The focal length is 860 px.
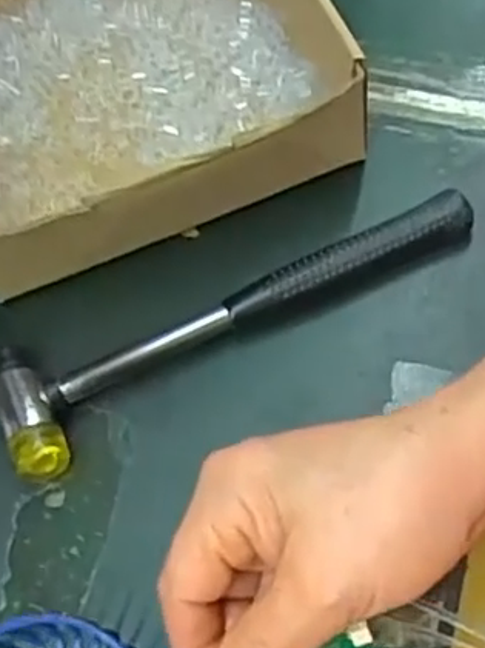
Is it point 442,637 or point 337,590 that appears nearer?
point 337,590

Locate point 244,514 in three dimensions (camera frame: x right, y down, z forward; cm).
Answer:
(0.1, 6.0, 27.1)

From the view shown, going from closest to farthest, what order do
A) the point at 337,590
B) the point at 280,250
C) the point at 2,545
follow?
the point at 337,590 < the point at 2,545 < the point at 280,250

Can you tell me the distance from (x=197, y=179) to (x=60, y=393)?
4.40 inches

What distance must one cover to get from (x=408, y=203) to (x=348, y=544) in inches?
9.05

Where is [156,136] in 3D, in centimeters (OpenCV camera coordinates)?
(-4.5, -9.8, 44.7)

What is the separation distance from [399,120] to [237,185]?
0.349 feet

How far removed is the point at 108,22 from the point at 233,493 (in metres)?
0.312

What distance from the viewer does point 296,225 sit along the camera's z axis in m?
0.443

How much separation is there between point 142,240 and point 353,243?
102mm

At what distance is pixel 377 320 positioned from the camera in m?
0.395

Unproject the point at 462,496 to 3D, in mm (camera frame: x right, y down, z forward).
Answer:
(69, 54, 268)

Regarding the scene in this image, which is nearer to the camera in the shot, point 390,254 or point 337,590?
point 337,590

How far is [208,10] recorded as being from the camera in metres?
0.481

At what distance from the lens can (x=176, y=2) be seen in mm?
484

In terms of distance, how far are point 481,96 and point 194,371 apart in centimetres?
21.3

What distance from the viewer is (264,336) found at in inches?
15.45

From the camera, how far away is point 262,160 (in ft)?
1.284

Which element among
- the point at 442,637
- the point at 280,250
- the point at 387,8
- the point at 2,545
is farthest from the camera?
the point at 387,8

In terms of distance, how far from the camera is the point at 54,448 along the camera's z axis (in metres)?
0.367

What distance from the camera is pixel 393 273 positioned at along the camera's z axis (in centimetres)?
40.3

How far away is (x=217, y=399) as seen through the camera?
384 mm

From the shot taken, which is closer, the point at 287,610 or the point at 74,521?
the point at 287,610
